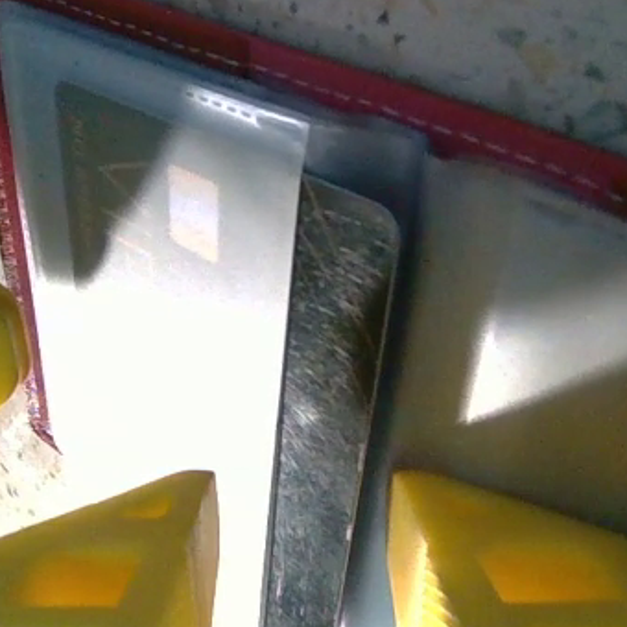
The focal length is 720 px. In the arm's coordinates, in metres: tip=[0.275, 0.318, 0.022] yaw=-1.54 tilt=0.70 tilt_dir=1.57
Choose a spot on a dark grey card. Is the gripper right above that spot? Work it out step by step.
Dark grey card: pixel (336, 342)
Going straight down, the gripper lands at: (314, 495)
Offset right in the picture ≈ 0.003 m
Offset up in the picture ≈ 0.026 m
Picture right, in the arm's axes = (cos(yaw), sin(yaw)) = (cos(-1.54), sin(-1.54)) = (0.031, -1.000)
Picture up, in the arm's axes = (-sin(yaw), cos(yaw)) = (1.000, 0.031)
Move = offset right × picture right + offset up × picture up = 0.003 × (0.031, -1.000) + 0.026 × (1.000, 0.031) = (0.026, -0.002) m
New position = tip + move = (0.275, 0.318) + (0.026, -0.002) = (0.301, 0.316) m
Distance to move = √(0.026² + (-0.002)²) = 0.026 m
Lined up (within 0.02 m)? 0.026 ≥ 0.02, so no
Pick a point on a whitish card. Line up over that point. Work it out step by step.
Whitish card: pixel (179, 342)
Going straight down, the gripper lands at: (314, 495)
Offset right in the picture ≈ -0.026 m
Offset up in the picture ≈ 0.014 m
Picture right, in the arm's axes = (cos(yaw), sin(yaw)) = (cos(-1.54), sin(-1.54)) = (0.031, -1.000)
Picture up, in the arm's axes = (-sin(yaw), cos(yaw)) = (1.000, 0.031)
Move = offset right × picture right + offset up × picture up = -0.026 × (0.031, -1.000) + 0.014 × (1.000, 0.031) = (0.013, 0.026) m
New position = tip + move = (0.275, 0.318) + (0.013, 0.026) = (0.288, 0.344) m
Distance to move = √(0.013² + 0.026²) = 0.029 m
Lined up before moving (within 0.02 m)? 0.029 ≥ 0.02, so no
